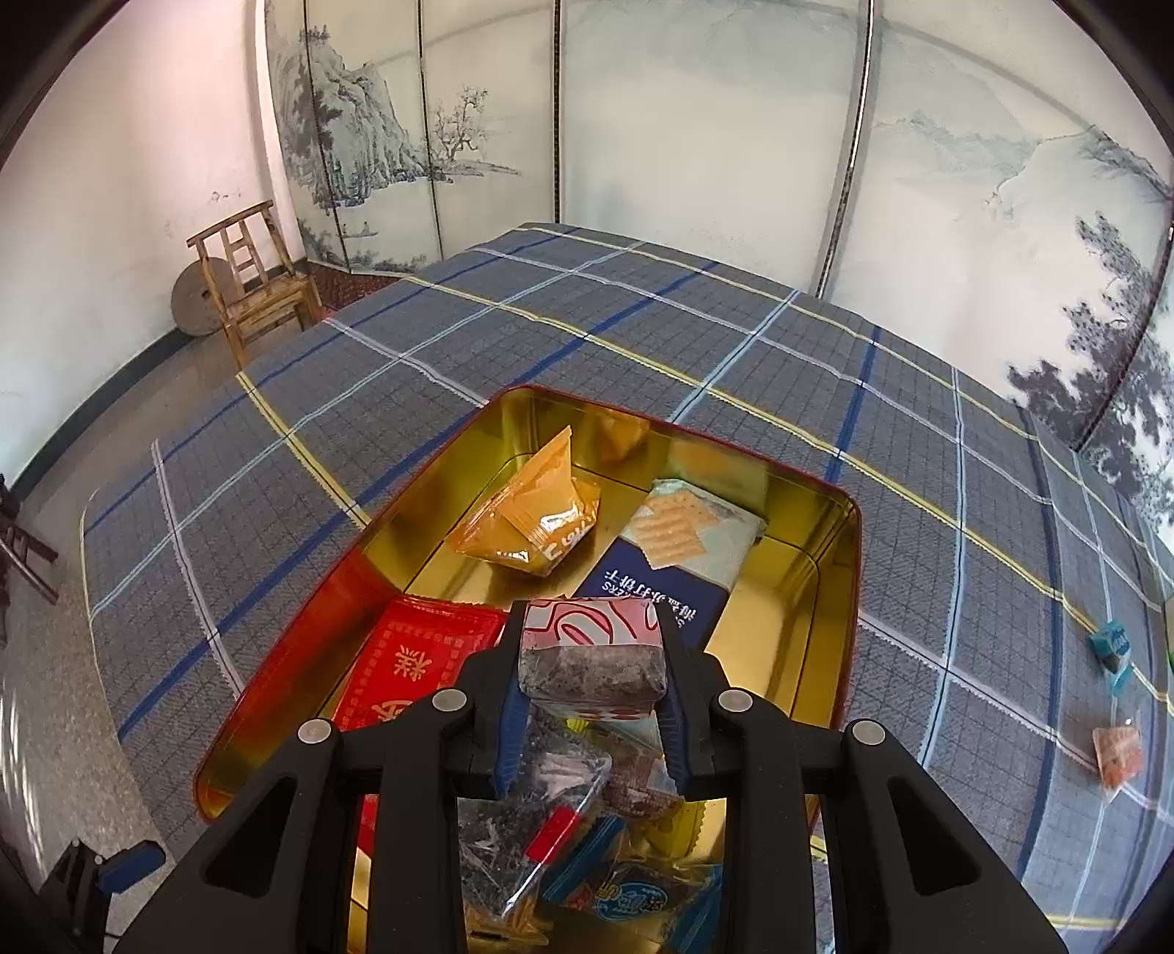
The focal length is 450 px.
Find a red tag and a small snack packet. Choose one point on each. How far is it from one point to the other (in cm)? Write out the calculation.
Red tag: pixel (552, 836), depth ≈ 9.6 cm
Small snack packet: pixel (593, 657), depth ≈ 9.5 cm
Gap in the image plane ≈ 5.7 cm
Depth gap = 9.6 - 9.5 = 0.1 cm
Distance = √(gap in the image plane² + depth gap²) = √(5.7² + 0.1²) = 5.7 cm
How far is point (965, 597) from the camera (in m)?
0.195
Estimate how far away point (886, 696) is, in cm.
16.4
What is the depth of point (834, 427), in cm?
28.7
